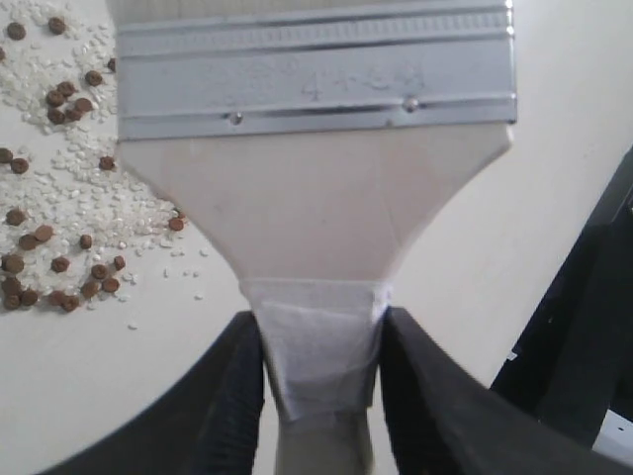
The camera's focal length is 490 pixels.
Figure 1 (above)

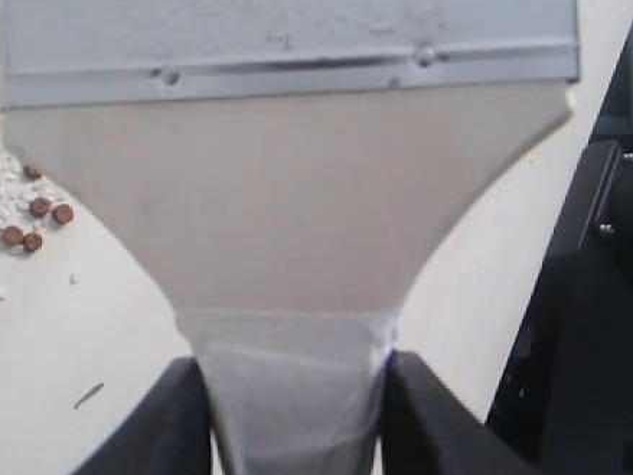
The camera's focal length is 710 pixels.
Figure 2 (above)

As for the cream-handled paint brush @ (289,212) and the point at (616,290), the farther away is the point at (616,290).
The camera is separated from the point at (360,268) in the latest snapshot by 98mm.
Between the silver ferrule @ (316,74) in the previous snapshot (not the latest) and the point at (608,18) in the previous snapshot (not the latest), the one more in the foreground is the silver ferrule @ (316,74) in the previous snapshot (not the latest).
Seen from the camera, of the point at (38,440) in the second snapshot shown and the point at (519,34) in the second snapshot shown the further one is the point at (38,440) in the second snapshot shown.
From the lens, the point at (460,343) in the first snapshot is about 380mm away.
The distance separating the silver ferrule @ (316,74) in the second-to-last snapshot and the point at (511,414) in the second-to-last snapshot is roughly 65mm.
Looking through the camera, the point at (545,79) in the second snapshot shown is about 92mm away.
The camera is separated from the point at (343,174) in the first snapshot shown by 93mm.
